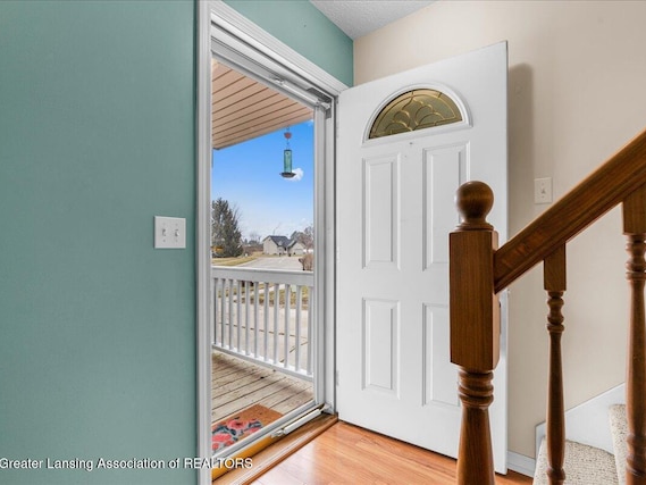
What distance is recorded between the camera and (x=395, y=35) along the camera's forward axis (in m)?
2.10

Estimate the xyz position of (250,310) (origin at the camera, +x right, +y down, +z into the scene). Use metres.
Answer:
(-0.64, 0.60, 3.08)

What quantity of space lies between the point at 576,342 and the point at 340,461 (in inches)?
49.1

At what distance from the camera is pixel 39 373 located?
1.00m

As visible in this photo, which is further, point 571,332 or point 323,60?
point 323,60

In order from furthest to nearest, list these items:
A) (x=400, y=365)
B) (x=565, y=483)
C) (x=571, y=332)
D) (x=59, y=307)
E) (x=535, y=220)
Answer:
(x=400, y=365)
(x=571, y=332)
(x=565, y=483)
(x=59, y=307)
(x=535, y=220)

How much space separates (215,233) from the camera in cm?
232

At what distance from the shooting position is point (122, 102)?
3.85 ft

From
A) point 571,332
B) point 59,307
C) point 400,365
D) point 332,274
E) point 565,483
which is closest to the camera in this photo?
point 59,307

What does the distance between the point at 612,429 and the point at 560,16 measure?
1.76 m

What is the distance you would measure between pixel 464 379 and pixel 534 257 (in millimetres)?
268

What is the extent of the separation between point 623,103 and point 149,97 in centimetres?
191

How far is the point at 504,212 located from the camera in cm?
161

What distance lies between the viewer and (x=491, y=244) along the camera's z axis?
2.21 ft

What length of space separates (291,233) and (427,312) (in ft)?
3.95

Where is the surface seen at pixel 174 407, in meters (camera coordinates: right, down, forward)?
(-0.56, 0.62, 1.31)

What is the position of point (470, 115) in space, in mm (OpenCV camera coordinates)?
(715, -615, 1692)

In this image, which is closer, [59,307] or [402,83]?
[59,307]

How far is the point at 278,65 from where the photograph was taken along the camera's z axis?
184 centimetres

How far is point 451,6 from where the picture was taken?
75.0 inches

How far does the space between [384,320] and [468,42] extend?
1.56m

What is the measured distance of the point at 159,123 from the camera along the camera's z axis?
1273 millimetres
